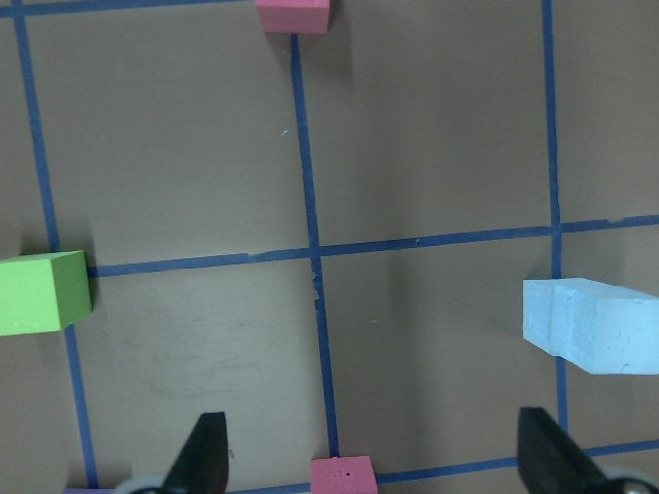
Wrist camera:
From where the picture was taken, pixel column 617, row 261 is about 49.3cm away.
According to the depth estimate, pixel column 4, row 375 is 46.5cm from the camera.
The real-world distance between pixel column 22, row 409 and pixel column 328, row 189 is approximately 37.4cm.
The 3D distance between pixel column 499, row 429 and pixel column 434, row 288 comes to 16.8cm.
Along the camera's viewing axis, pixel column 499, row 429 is 50.1cm out.
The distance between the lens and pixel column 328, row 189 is 46.8cm.
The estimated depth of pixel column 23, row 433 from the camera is 47.2cm.
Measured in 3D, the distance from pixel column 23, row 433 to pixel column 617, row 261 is 62.8cm.
